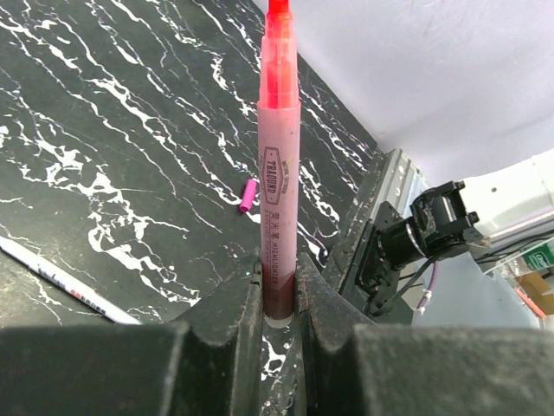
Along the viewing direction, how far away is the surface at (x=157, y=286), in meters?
Around 0.323 m.
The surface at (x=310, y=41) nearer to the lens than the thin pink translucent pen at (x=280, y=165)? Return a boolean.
False
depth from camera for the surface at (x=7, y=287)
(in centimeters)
Close to 25.5 cm.
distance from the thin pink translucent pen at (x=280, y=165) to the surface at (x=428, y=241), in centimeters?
The distance is about 43.7 cm.
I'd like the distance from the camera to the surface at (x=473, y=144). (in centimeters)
70.7 cm, roughly.
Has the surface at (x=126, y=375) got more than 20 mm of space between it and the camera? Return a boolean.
True
